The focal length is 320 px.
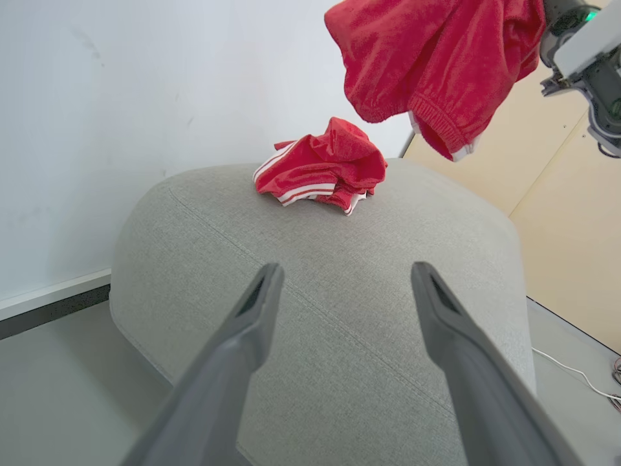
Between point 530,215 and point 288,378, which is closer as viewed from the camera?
point 288,378

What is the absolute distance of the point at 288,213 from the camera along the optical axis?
1.327 feet

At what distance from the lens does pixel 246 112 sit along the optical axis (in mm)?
646

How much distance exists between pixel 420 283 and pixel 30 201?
0.526 meters

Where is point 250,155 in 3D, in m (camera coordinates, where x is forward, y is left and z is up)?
(0.728, 0.132, 0.172)

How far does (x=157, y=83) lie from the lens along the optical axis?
0.480 meters

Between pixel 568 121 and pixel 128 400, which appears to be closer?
pixel 128 400

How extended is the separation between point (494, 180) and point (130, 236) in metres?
1.561

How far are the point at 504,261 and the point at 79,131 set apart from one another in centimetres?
67.6

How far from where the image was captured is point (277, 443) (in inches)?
13.17

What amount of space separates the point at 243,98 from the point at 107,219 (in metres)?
0.319

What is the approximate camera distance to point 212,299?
350 mm

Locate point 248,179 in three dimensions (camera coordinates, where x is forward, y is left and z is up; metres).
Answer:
(0.447, 0.085, 0.073)

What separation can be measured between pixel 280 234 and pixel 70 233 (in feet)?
1.155

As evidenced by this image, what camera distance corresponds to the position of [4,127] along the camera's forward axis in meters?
0.370

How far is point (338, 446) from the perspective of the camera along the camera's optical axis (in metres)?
0.292

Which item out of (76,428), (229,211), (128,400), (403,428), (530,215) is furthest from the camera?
(530,215)

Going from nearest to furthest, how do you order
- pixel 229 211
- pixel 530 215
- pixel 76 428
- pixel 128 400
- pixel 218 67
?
pixel 229 211
pixel 76 428
pixel 128 400
pixel 218 67
pixel 530 215

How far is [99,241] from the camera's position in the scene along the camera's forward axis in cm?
55.0

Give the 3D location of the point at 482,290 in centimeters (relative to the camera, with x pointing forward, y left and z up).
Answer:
(40.7, -23.3, -7.9)

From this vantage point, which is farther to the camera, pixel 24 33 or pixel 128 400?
pixel 128 400

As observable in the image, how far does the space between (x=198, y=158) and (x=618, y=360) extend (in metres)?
1.980

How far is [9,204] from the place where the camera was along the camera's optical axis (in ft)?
1.361
